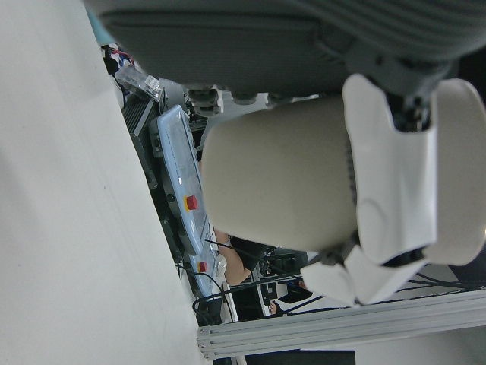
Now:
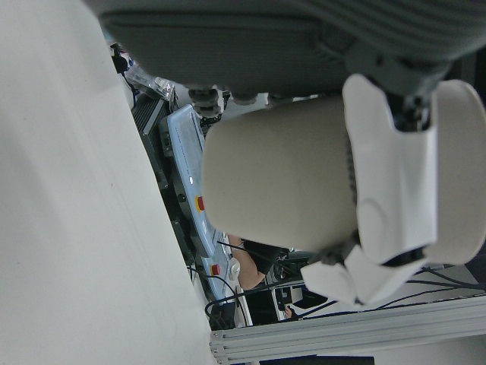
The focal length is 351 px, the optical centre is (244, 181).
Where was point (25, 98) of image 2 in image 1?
[24, 107]
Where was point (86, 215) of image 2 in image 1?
[81, 218]
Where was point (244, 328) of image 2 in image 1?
[232, 324]
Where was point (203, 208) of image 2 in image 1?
[193, 208]
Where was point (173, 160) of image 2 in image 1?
[163, 161]
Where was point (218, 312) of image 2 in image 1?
[205, 308]
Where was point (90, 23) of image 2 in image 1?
[84, 29]
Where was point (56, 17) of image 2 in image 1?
[52, 26]
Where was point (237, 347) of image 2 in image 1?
[223, 342]
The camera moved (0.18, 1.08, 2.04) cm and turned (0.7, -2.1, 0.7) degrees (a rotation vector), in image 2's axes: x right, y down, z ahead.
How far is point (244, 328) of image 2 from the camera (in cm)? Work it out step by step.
Same point in image 1: (232, 324)
Lens distortion: small
Corrected for the turn = (232, 324) rotated by (-0.7, 2.1, -0.7) degrees = (247, 329)
Disparity in x = 247 - 244 = 3 px, too small to triangulate
Depth by eye ~ 66.2 cm
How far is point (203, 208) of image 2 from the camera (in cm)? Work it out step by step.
Same point in image 1: (193, 208)
Lens distortion: small
Corrected for the turn = (193, 208) rotated by (-0.7, 2.1, -0.7) degrees = (206, 213)
Disparity in y = 213 - 208 = 5 px, too small to triangulate
Depth by eye ~ 68.4 cm
